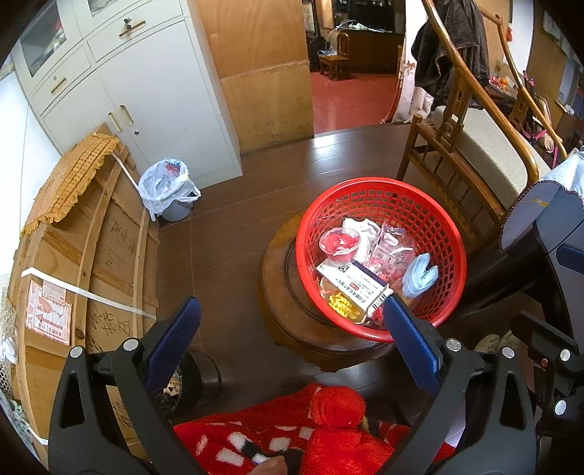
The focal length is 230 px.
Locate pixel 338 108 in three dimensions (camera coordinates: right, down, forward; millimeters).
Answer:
(418, -1161, 1818)

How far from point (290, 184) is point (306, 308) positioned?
2.679 ft

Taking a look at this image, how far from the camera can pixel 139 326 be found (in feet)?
2.016

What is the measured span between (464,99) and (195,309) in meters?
0.696

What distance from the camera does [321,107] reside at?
1840 millimetres

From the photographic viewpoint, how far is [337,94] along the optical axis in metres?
1.998

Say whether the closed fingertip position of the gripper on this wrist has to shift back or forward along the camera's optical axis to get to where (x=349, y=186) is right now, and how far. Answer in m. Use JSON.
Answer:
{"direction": "forward", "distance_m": 0.150}

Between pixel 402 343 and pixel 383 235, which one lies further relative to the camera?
pixel 383 235

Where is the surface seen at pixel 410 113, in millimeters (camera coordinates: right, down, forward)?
(949, -968, 1440)

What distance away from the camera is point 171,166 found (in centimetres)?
91.5

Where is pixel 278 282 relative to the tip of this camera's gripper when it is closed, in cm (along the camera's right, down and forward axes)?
(-2.7, 5.6, 28.3)

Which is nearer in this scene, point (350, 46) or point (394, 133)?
point (394, 133)

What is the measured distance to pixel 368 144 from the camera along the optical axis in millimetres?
1289

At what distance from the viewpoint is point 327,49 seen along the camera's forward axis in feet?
8.076

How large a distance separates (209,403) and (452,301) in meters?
0.820

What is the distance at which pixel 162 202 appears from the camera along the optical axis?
0.825m

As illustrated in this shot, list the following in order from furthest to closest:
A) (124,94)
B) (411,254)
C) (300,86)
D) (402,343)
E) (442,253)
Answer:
(300,86)
(124,94)
(411,254)
(442,253)
(402,343)

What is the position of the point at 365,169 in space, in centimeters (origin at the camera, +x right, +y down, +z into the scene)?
(39.6, -34.9, 114.1)

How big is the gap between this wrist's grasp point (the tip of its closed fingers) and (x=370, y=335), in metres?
0.103

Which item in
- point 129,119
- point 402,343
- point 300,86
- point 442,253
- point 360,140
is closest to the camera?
point 402,343

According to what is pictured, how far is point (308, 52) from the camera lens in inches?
98.36

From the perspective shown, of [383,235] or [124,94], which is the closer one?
[383,235]

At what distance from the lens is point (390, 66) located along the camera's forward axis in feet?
7.961

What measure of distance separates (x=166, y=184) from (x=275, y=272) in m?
0.847

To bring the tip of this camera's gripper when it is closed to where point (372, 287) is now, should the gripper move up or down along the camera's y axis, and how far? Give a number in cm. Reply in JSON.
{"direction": "down", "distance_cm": 3.0}

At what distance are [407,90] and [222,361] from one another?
1.969m

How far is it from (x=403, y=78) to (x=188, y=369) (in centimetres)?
202.6
